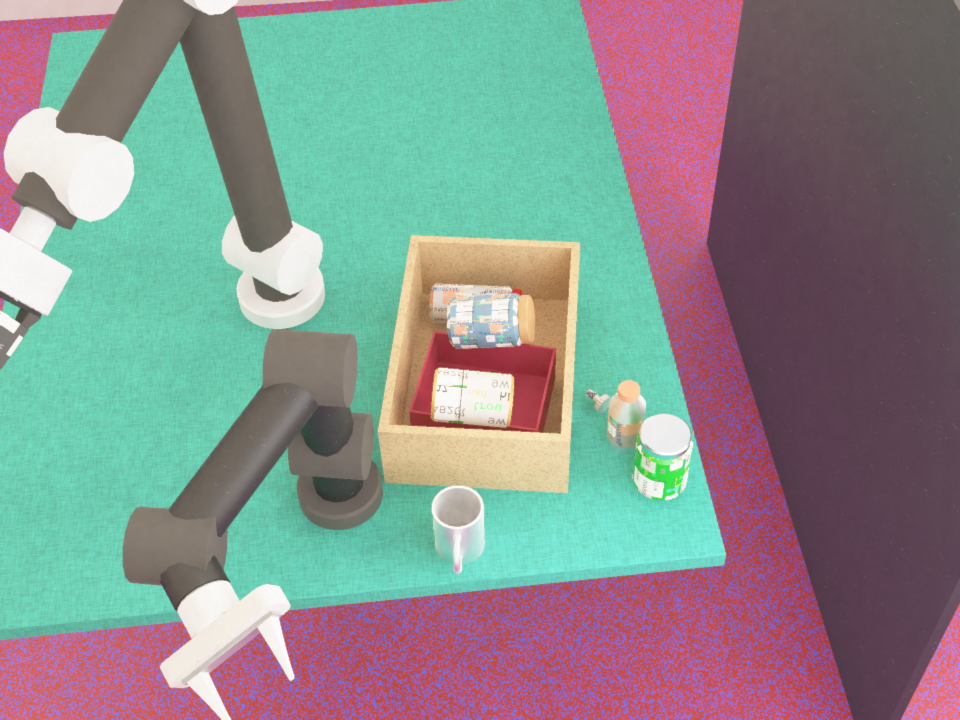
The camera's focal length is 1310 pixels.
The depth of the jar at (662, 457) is one hundred seventy-five centimetres.
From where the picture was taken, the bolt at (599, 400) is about one hundred ninety-one centimetres away.
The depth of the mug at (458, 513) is one hundred seventy-nine centimetres.
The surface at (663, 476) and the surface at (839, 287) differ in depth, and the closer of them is the surface at (663, 476).
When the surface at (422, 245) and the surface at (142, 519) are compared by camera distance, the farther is the surface at (422, 245).
